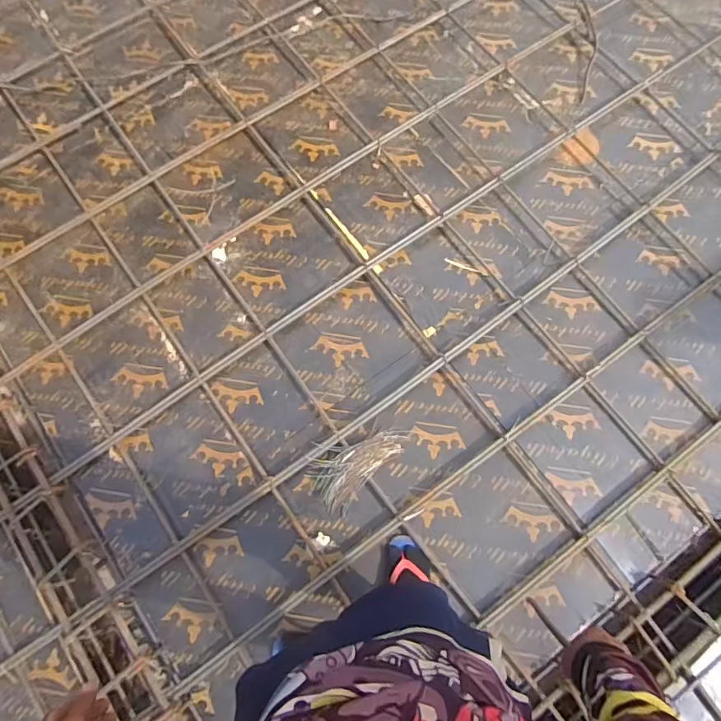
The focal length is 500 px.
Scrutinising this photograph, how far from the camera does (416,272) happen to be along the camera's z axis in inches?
59.31

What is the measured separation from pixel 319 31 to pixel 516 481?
1.605 meters

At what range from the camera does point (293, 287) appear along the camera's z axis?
1494mm

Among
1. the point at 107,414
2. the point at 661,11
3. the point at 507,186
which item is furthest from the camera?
the point at 661,11

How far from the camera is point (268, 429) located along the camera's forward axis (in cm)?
139.1

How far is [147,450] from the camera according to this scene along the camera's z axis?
1.383m

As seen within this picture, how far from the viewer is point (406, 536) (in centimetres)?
129.7

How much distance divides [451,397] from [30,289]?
128.3cm

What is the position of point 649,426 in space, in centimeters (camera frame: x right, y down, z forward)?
(78.4, 18.0, 136.7)

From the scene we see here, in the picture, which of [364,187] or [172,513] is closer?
[172,513]

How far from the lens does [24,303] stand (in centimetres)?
150.8

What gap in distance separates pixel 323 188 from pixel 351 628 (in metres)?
1.262

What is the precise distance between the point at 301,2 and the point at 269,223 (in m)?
0.879

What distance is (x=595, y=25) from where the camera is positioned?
5.617 ft

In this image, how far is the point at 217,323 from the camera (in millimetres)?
1460

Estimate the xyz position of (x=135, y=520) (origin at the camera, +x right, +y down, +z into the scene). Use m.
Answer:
(-0.600, 0.427, 1.344)

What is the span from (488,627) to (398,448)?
480 millimetres

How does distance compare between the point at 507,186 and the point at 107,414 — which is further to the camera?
the point at 507,186

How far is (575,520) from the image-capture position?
130.5cm

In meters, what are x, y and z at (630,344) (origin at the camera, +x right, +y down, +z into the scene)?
(0.761, -0.045, 1.424)

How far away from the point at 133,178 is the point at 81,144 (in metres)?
0.217

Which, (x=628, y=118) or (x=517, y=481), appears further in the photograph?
(x=628, y=118)

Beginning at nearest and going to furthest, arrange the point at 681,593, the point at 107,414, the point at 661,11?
the point at 681,593 → the point at 107,414 → the point at 661,11
